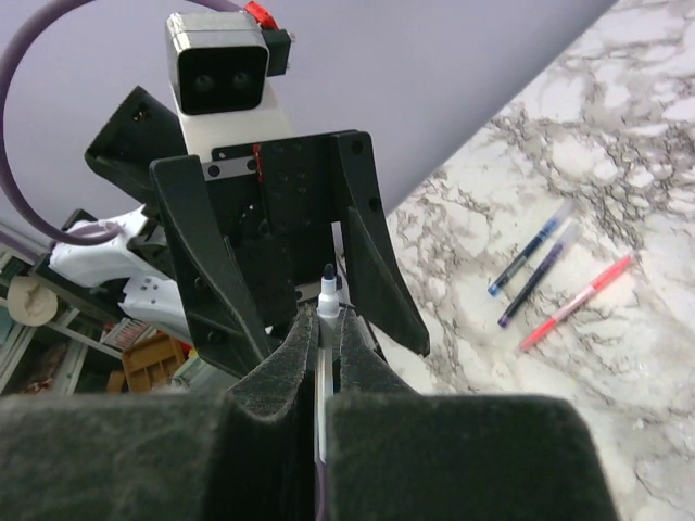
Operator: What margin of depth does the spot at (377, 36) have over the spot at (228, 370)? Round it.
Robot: ~44 cm
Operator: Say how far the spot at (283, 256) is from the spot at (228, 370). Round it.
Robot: ~7 cm
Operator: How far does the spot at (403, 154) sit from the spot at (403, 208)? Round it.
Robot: ~10 cm
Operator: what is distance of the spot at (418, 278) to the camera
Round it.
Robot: ~60 cm
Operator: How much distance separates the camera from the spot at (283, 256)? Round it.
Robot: ~23 cm
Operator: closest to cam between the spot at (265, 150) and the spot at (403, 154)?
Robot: the spot at (265, 150)
